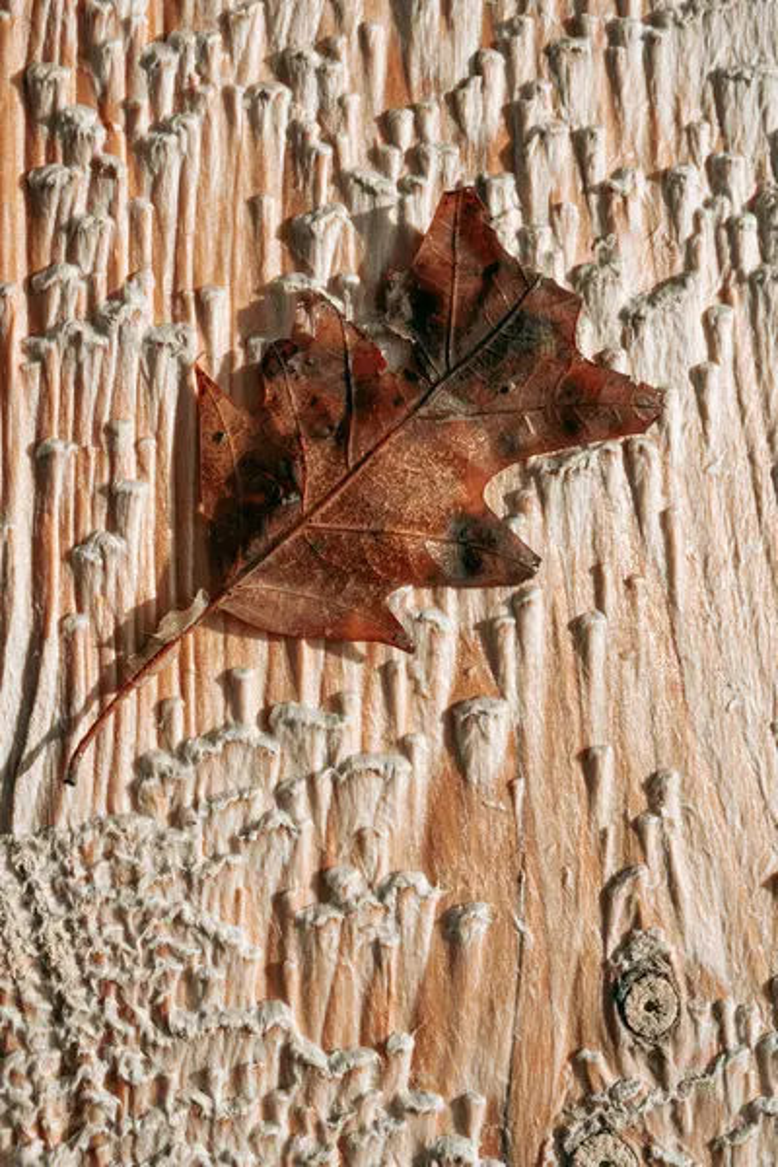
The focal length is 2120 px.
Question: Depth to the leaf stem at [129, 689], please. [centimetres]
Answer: 41.0 centimetres

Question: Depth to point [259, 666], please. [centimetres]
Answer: 42.1 centimetres

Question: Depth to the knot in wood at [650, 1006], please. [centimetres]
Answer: 41.2 centimetres

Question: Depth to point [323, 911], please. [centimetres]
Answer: 41.1 centimetres

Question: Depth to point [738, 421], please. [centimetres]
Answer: 43.4 centimetres

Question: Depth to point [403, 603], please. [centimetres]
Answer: 42.1 centimetres

